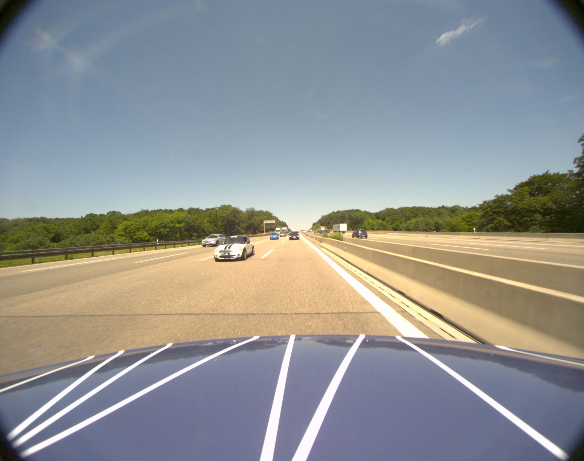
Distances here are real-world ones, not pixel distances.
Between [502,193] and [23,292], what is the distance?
7273 centimetres

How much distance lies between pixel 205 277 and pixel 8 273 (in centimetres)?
1128

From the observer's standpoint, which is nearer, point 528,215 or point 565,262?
point 565,262

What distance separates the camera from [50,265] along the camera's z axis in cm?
1307

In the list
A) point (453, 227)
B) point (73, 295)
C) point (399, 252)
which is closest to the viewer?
point (73, 295)

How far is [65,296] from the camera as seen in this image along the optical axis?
230 inches

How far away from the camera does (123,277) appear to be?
324 inches

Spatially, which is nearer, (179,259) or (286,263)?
(286,263)

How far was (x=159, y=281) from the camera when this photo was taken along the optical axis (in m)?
7.39

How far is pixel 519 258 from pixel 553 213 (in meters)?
60.2

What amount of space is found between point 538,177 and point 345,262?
70048mm

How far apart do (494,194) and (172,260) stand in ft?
224

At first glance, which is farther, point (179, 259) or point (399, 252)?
point (179, 259)

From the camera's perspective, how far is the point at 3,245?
69375 millimetres

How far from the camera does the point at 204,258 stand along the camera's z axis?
13.7 m

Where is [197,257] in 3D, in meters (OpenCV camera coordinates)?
(-6.73, 1.75, 14.34)

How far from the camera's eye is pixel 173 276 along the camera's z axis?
823 cm

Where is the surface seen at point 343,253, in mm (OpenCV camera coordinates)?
(2647, 1081, 10727)

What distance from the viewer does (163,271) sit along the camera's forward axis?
936 cm

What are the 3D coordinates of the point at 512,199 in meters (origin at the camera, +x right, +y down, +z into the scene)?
(49.72, -7.58, 46.58)

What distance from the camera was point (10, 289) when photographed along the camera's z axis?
698cm

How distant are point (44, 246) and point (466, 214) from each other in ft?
516

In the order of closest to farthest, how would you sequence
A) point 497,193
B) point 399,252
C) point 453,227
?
point 399,252 < point 497,193 < point 453,227
